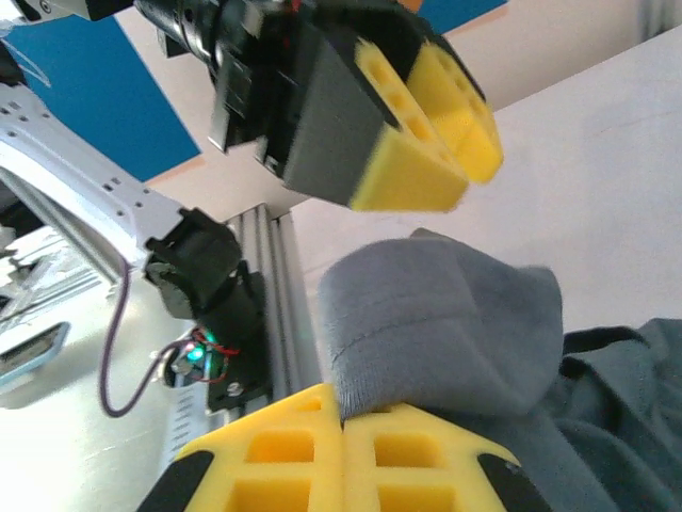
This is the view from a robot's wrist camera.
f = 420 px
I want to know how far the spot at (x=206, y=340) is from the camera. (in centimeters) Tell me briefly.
The distance between the lens and the spot at (x=206, y=340) is 45.6 centimeters.
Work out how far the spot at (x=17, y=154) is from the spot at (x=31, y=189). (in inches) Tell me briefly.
The straight-line distance between the spot at (x=17, y=154) and the spot at (x=31, y=189) is 12.2 inches.
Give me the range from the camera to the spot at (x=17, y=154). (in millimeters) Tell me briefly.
The depth of the spot at (x=17, y=154) is 355 millimeters.
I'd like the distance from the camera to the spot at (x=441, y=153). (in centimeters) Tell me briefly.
In camera coordinates, the spot at (x=441, y=153) has a depth of 14.5 centimeters.
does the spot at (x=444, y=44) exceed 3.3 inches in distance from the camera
yes
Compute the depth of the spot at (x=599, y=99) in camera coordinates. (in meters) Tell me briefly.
From the lens, the spot at (x=599, y=99) is about 0.567 meters away.
